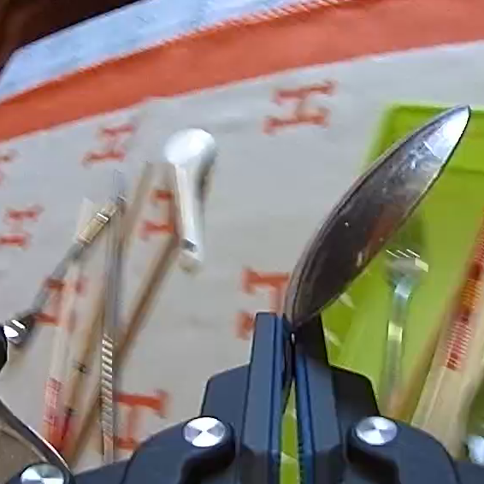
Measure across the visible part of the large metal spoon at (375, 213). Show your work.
Actual span ≈ 1.5 cm
Edges: (346, 190), (398, 231)
Apparent span = sqrt((398 - 346)^2 + (231 - 190)^2) = 66 px
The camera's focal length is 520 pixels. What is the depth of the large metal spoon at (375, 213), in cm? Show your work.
Distance = focal length * actual span / apparent span = 520 * 1.5 / 66 = 11.8 cm
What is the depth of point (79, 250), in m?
0.372
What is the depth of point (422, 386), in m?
0.227
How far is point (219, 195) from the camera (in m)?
0.351
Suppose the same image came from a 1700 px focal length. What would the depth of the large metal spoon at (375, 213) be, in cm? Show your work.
Distance = focal length * actual span / apparent span = 1700 * 1.5 / 66 = 38.6 cm
